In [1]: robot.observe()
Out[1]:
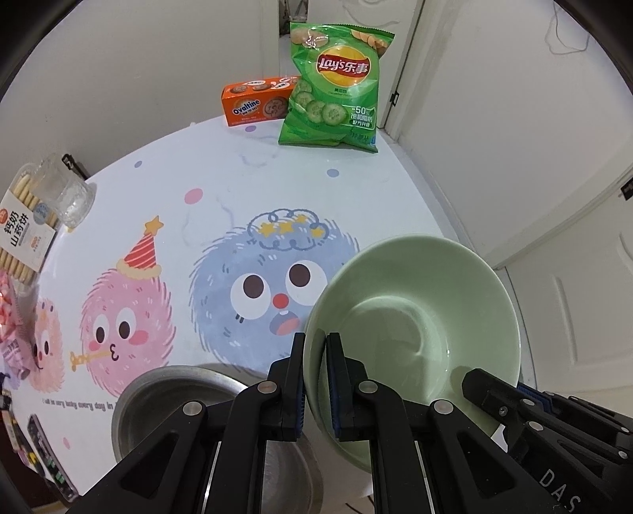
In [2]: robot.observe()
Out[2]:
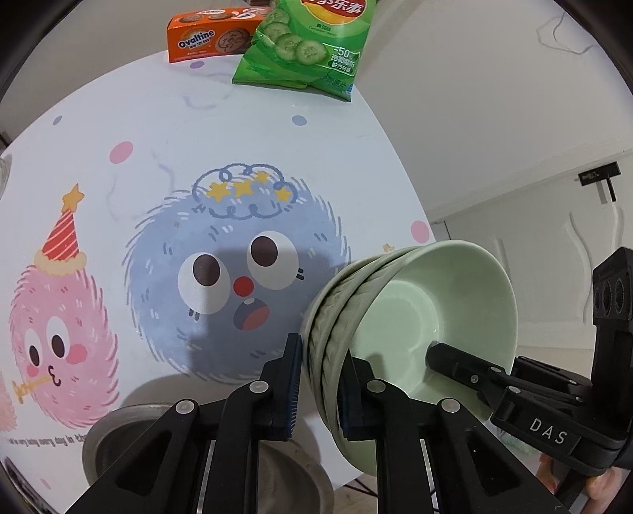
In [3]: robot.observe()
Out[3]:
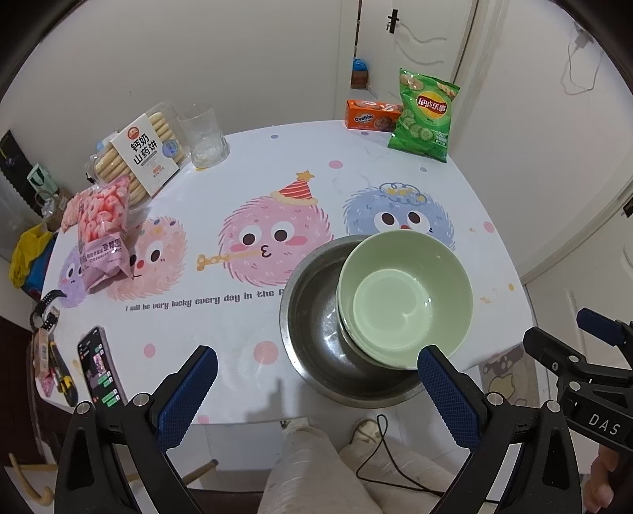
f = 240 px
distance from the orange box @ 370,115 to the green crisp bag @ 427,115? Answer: approximately 12.1 centimetres
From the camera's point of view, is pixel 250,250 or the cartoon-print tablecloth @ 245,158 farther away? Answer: the cartoon-print tablecloth @ 245,158
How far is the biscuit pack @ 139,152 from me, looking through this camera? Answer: approximately 30.4 centimetres
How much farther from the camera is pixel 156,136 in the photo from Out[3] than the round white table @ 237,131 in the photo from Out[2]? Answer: 14.2 centimetres
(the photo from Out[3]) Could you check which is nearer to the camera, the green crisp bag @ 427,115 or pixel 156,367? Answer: pixel 156,367
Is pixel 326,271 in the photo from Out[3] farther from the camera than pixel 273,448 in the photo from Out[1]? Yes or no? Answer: yes
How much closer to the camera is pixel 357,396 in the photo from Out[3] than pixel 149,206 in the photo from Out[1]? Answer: 4.5 centimetres
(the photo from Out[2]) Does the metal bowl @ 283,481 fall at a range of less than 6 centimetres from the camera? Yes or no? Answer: no
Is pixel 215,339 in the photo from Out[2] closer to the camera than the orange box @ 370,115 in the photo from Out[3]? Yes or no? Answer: yes
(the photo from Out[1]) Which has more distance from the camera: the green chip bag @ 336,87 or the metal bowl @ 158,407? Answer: the green chip bag
